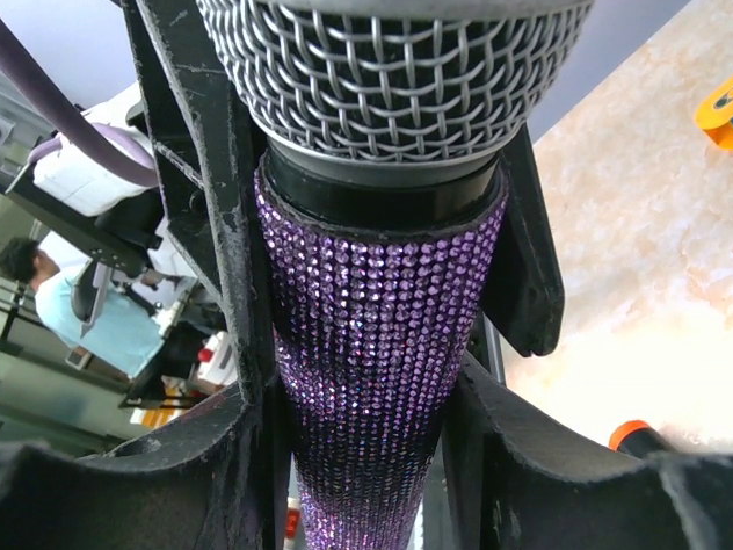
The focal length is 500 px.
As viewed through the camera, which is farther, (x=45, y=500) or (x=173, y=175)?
(x=173, y=175)

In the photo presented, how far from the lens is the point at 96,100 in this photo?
0.701m

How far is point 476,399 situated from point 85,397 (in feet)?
14.825

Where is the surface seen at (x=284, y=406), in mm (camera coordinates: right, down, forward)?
(-15, 25, 95)

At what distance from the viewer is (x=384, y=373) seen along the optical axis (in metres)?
0.086

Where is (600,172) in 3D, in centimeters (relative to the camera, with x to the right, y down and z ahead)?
(24.1, -10.6, 50.6)

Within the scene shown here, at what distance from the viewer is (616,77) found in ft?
1.821

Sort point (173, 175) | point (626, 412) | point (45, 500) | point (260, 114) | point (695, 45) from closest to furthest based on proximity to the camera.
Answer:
1. point (45, 500)
2. point (260, 114)
3. point (173, 175)
4. point (626, 412)
5. point (695, 45)

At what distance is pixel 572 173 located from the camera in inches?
21.41

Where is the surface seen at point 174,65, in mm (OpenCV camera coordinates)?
(-32, -35, 85)

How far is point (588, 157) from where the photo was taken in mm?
535

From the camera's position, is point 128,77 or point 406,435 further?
point 128,77

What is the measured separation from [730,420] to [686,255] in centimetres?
13.4

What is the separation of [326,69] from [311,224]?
0.074ft

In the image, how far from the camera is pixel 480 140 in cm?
6.2

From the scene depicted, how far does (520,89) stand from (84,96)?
0.791 meters

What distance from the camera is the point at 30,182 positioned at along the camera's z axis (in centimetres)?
39.0

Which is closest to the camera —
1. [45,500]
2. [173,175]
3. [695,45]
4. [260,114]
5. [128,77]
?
[45,500]

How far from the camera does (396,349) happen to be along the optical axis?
8.2 centimetres

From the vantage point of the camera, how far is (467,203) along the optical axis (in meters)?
0.072

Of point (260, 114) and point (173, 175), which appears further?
point (173, 175)

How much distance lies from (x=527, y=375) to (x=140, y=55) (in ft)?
1.401
